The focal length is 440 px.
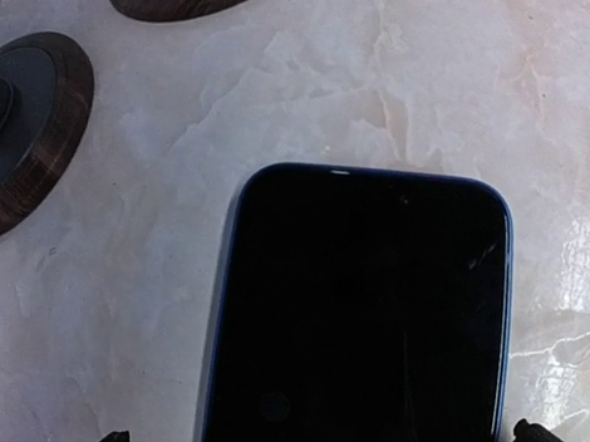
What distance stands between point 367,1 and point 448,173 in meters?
0.07

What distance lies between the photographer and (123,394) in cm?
11.3

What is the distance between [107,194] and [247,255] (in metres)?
0.06

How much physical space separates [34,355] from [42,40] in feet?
0.41

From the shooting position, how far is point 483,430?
0.09 m

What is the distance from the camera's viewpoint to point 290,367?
4.13 inches

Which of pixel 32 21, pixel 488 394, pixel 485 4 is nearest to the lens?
pixel 488 394

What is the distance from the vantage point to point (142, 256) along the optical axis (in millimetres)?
125

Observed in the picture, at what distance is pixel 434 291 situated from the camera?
106 mm

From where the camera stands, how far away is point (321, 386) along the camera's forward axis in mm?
102

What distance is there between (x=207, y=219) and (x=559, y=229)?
10.1cm

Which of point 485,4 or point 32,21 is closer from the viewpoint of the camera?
point 485,4

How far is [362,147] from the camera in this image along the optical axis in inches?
4.99

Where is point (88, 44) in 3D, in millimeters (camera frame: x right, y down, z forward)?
(-85, -73, 160)

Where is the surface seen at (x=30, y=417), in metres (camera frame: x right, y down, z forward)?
(-0.085, 0.061, 0.114)

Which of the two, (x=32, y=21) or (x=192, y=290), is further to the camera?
(x=32, y=21)

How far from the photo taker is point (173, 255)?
0.12 meters

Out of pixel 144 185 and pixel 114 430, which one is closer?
pixel 114 430

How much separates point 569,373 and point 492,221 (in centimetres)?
4.7

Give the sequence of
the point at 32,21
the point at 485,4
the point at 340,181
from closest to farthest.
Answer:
the point at 340,181 < the point at 485,4 < the point at 32,21

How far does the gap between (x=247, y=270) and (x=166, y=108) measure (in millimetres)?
66

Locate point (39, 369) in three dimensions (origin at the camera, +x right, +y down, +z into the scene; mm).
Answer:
(-81, 46, 118)

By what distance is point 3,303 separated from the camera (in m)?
0.13
